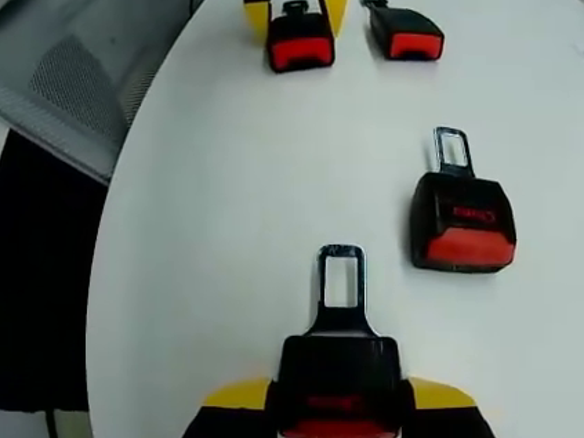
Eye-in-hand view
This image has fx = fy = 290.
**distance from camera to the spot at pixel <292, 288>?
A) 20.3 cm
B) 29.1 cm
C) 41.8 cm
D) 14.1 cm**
D

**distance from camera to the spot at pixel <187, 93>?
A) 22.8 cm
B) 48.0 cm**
A

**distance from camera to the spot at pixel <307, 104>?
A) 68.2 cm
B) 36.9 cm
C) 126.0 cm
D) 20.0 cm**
D

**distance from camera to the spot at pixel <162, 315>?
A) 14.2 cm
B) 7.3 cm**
A

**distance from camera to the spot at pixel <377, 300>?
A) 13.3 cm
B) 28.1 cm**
A

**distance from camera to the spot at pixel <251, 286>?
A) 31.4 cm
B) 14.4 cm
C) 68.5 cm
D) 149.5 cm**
B

